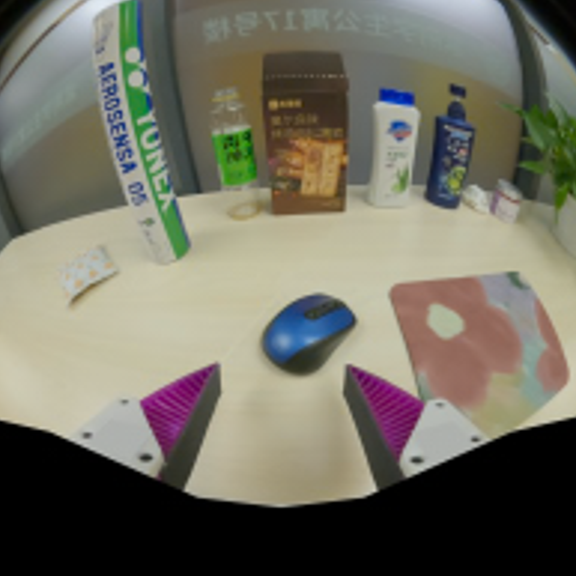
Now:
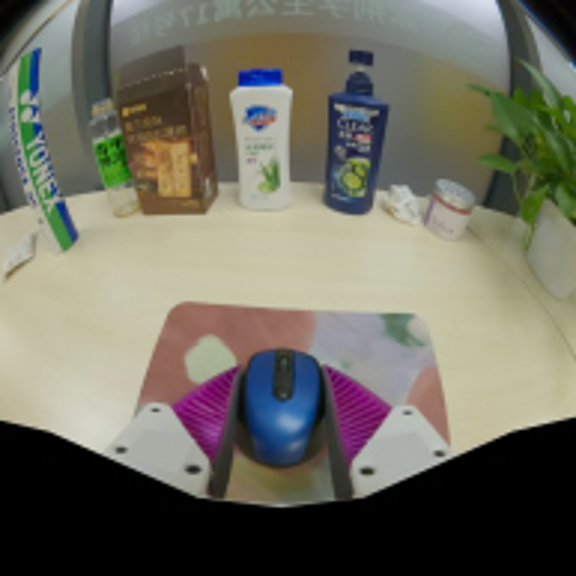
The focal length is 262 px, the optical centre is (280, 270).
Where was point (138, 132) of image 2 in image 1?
[287, 128]
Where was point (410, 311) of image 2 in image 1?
[515, 270]
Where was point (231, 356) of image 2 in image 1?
[455, 314]
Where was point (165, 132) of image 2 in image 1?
[320, 132]
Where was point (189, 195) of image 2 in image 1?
[333, 194]
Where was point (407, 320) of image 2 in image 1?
[517, 275]
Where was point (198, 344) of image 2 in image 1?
[430, 312]
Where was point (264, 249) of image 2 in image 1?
[417, 238]
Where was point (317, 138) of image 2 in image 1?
hidden
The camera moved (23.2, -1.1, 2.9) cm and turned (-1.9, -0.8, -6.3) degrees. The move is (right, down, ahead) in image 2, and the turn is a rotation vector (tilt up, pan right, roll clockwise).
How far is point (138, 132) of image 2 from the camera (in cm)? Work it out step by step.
Match in image 1: (287, 128)
Lens distortion: too large to triangulate
Depth by eye: about 28.4 cm
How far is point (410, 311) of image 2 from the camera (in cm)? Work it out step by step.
Match in image 1: (515, 270)
Lens distortion: too large to triangulate
Depth by eye: about 24.3 cm
